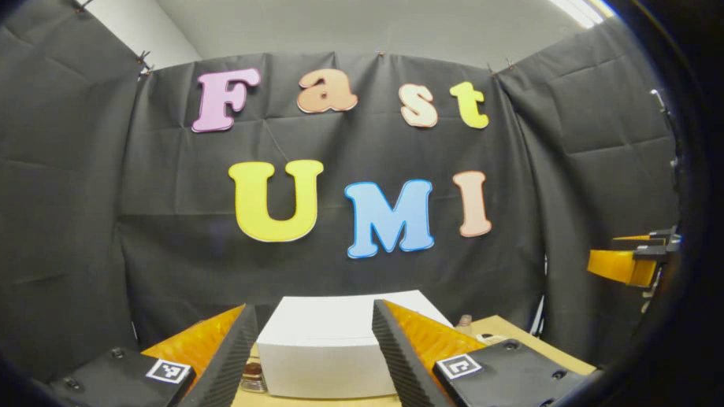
- Checking: how far is point (350,66) from my camera right now? Reply in plain English.
- Approximately 1107 mm.
- Depth of point (459,121) from the viewer? Reply in plain English.
- Around 1175 mm.
- need distance point (177,112) to point (459,121)
Reply in plain English.
- 1365 mm or so.
